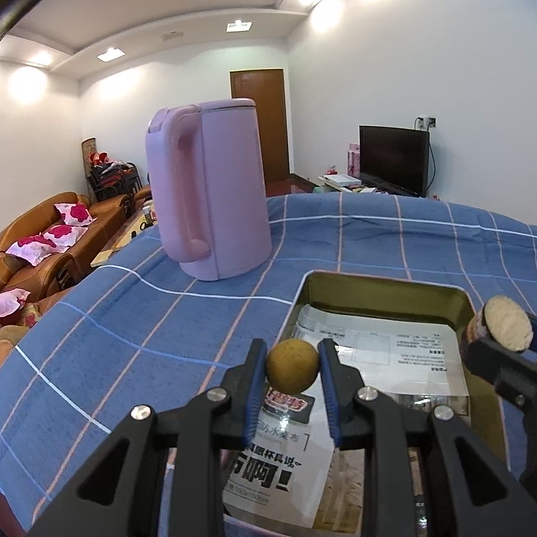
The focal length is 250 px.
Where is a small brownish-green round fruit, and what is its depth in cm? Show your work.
Position in the image: (293, 362)
Endpoints: (283, 393), (301, 339)
Span in the image = sqrt((301 - 283)^2 + (393 - 339)^2) = 57 px
Physical span ≈ 2.6 cm
Depth = focal length * physical span / span in the image = 250 * 2.6 / 57 = 11.4 cm
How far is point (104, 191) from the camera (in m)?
2.727
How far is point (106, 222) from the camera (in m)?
2.032
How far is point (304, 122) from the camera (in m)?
3.160
